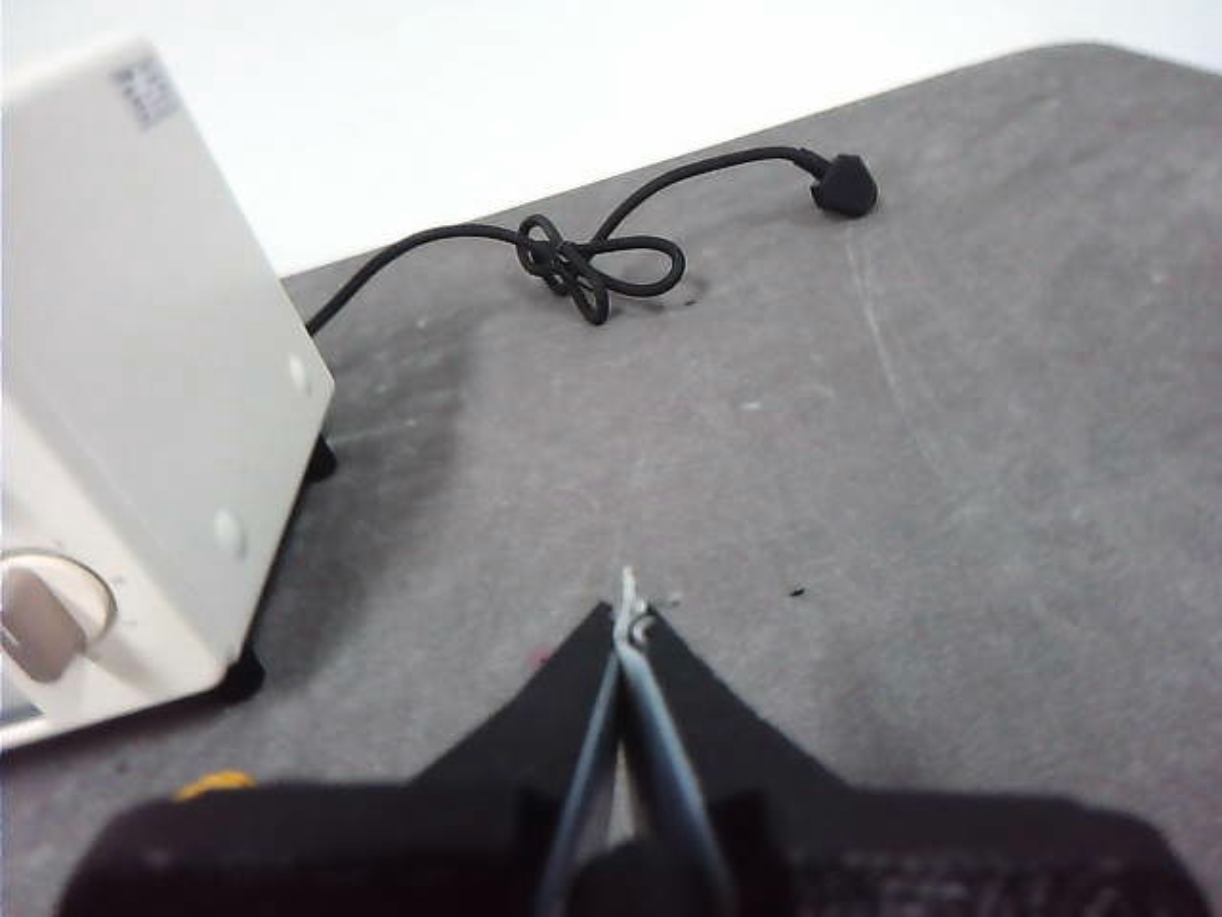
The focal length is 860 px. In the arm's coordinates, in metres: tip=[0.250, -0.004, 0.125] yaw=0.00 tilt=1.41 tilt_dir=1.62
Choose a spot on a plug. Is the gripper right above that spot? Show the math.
Plug: at (841, 188)
Where the gripper would land: below the picture
Offset right in the picture ≈ 0.114 m
Offset up in the picture ≈ 0.419 m
Picture right, in the arm's axes = (cos(yaw), sin(yaw)) = (cos(0.00), sin(0.00)) = (1.000, 0.000)
Picture up, in the arm's axes = (-sin(yaw), cos(yaw)) = (0.000, 1.000)
Move = offset right × picture right + offset up × picture up = 0.114 × (1.000, 0.000) + 0.419 × (0.000, 1.000) = (0.114, 0.419) m
Target = tip + move = (0.250, -0.004) + (0.114, 0.419) = (0.364, 0.415) m
Length of the move = √(0.114² + 0.419²) = 0.434 m
Lined up (within 0.02 m)? 0.434 ≥ 0.02, so no
